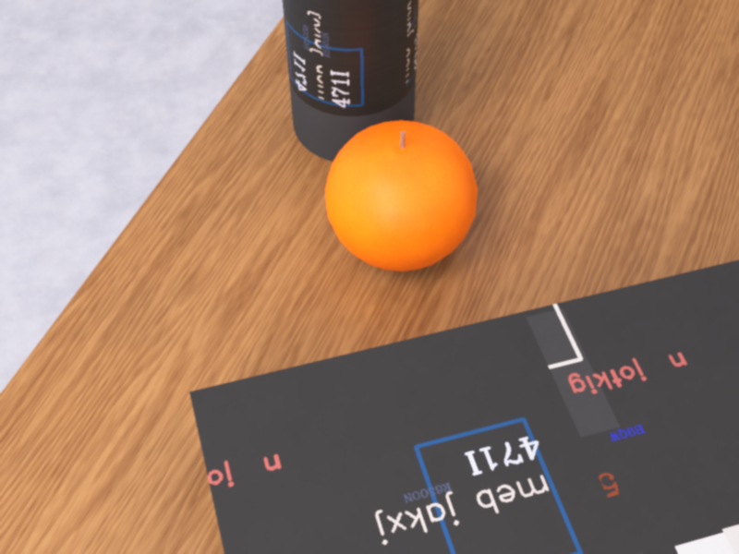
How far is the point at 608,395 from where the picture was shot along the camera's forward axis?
506 millimetres

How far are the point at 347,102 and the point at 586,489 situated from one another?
0.266 m

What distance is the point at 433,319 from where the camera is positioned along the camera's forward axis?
599mm

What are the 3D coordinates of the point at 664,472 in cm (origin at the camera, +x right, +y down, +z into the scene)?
(12.9, 8.5, 48.2)

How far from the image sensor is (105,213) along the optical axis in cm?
187.8

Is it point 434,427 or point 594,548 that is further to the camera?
point 434,427

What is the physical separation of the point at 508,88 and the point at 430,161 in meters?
0.163

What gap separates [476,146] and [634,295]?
0.175 m

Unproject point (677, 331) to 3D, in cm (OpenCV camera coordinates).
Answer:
(14.7, 2.6, 52.8)

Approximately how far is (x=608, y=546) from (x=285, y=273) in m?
0.243

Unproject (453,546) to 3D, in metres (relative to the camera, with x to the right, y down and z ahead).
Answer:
(0.035, 0.113, 0.462)

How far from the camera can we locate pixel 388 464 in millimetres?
485

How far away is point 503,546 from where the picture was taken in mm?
462

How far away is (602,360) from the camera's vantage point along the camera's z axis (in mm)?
518

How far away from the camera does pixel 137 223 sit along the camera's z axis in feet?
2.103

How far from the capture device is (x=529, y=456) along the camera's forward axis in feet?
1.599

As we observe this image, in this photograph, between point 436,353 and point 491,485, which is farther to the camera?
point 436,353

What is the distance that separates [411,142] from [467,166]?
0.114 feet

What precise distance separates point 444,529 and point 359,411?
68mm

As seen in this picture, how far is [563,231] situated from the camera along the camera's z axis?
2.085 feet
